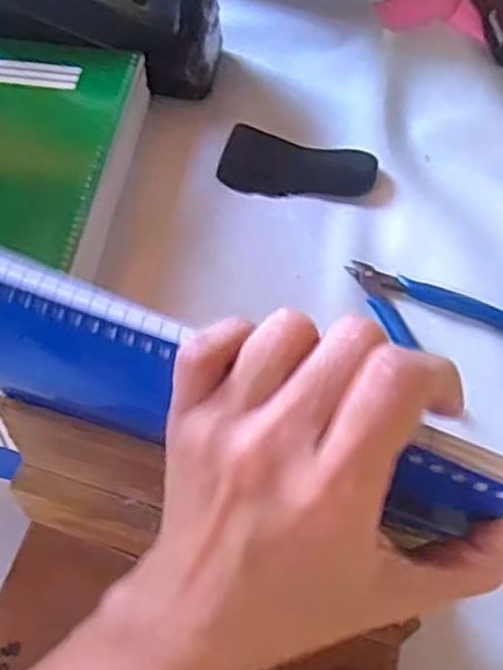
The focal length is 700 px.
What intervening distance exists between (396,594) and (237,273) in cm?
32.9

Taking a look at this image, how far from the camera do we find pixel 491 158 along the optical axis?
57.5cm

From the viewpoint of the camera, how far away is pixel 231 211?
21.24 inches

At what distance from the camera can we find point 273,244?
1.718ft

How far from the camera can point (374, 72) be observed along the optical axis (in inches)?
24.57

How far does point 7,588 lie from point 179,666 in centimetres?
19.3

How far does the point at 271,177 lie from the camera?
0.557m

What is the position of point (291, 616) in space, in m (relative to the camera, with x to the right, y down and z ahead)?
(0.012, 0.083, 0.202)

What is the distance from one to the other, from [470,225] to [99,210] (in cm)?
28.0

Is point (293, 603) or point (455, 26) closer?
point (293, 603)

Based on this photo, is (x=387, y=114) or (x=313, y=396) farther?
(x=387, y=114)

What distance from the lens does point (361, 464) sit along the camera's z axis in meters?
0.180

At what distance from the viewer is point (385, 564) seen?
204 mm

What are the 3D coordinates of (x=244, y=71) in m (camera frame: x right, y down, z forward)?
(-0.006, -0.232, 0.622)

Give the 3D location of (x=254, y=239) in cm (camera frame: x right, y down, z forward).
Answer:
(0.2, -7.1, 52.6)

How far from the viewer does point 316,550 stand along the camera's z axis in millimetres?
189

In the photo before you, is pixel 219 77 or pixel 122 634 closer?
pixel 122 634

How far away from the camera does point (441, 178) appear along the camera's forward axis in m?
0.558

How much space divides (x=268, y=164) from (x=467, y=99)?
0.619 feet

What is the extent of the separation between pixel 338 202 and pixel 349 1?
262mm

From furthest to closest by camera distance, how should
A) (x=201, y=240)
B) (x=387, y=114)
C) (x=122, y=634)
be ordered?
(x=387, y=114), (x=201, y=240), (x=122, y=634)

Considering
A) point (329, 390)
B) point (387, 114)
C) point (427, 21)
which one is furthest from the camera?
point (427, 21)

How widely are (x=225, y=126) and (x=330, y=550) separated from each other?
0.462 metres
